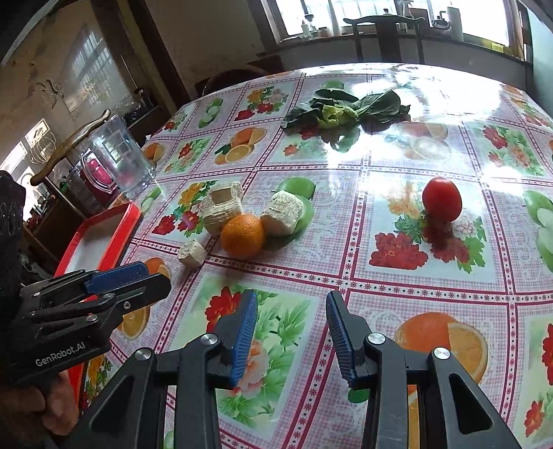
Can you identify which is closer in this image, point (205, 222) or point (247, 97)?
point (205, 222)

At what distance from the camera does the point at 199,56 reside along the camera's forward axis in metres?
1.329

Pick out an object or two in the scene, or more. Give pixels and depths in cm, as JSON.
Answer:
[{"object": "tomato", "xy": [442, 199], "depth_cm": 12.9}, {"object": "orange", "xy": [243, 235], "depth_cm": 16.3}]

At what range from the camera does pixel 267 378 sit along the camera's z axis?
4.41 inches

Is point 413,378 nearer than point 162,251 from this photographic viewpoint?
Yes

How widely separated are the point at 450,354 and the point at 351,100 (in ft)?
1.081

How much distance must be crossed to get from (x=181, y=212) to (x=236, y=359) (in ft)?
0.735

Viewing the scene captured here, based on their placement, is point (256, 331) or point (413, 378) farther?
point (256, 331)

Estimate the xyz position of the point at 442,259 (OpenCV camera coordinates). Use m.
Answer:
(0.113, 0.023, 0.123)

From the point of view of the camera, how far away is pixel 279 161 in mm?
260

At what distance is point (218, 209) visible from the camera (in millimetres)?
194

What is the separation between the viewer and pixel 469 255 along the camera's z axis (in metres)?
0.116

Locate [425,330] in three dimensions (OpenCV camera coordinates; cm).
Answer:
(8.6, 6.0, 10.0)

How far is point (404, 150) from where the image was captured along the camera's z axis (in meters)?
0.205

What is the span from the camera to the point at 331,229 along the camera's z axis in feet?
0.565

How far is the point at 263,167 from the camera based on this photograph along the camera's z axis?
261 mm

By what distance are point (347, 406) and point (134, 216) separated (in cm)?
31.6

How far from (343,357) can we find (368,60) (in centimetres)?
145.7
